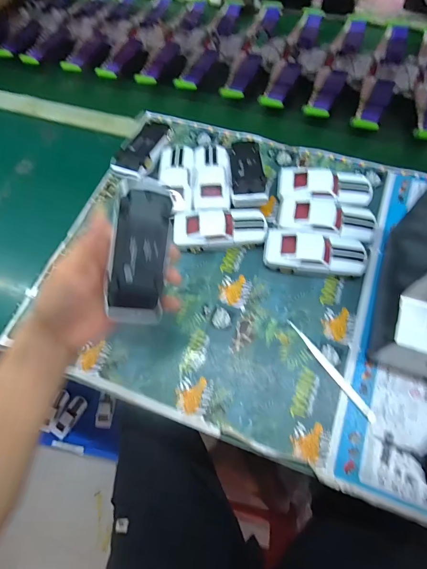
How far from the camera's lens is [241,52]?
2.019 ft

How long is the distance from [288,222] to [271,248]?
0.158ft

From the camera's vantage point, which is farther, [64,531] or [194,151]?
[64,531]

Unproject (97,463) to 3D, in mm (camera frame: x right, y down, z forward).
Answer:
(-407, 628, 1117)

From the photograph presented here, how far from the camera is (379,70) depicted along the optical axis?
0.580 metres

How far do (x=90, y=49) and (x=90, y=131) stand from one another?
0.219 metres

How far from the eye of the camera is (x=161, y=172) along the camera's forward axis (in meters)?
0.486

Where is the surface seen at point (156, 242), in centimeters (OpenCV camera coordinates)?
(-5.4, -4.0, 30.3)

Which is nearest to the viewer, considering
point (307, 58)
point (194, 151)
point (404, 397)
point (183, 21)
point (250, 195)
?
point (404, 397)

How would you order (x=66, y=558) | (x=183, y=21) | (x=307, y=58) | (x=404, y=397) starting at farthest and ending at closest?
(x=66, y=558) > (x=183, y=21) > (x=307, y=58) > (x=404, y=397)

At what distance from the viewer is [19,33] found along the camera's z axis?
0.676 metres

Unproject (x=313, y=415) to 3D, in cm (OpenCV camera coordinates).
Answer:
(11.5, 15.0, 36.4)

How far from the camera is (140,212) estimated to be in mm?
292

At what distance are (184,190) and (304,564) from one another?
0.597 metres

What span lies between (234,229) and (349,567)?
0.531 m

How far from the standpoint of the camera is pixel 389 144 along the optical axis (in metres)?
0.553

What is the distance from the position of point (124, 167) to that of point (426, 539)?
71.6 centimetres

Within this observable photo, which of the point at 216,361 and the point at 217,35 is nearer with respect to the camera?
the point at 216,361

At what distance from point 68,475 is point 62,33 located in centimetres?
125.4

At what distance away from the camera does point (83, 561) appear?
1006mm

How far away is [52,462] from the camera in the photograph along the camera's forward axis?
1062mm

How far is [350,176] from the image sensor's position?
469 mm

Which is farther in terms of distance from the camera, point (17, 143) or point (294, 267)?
point (17, 143)
